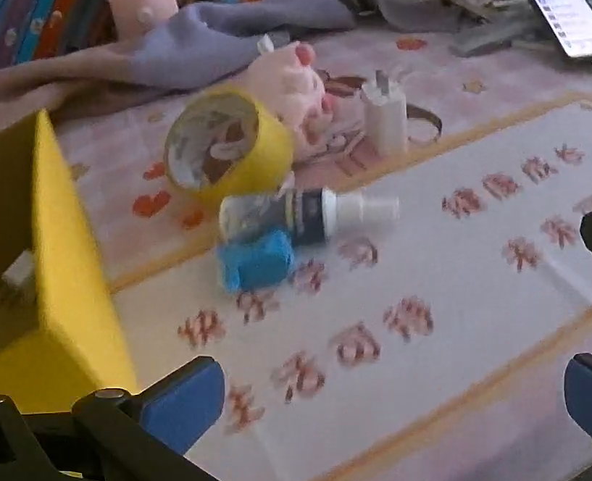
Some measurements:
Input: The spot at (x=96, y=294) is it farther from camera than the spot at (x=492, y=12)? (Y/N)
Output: N
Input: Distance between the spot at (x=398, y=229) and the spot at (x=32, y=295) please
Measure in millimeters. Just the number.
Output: 265
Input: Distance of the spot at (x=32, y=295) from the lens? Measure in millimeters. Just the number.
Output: 356
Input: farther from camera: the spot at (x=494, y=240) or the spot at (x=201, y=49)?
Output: spot at (x=201, y=49)
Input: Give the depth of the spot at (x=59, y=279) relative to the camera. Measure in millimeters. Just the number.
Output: 225
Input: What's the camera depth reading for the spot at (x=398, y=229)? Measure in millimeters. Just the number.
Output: 359
